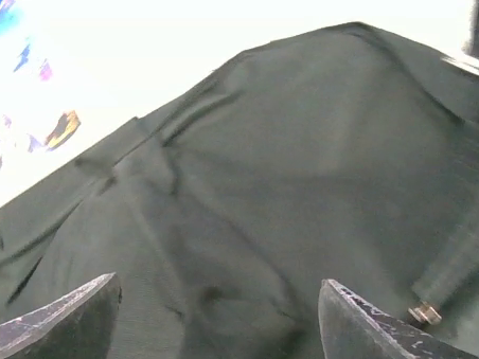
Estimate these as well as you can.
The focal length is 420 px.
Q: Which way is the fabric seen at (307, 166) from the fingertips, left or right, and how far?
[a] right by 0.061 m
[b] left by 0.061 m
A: a
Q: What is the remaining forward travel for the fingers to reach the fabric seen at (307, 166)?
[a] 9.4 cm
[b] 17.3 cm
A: b
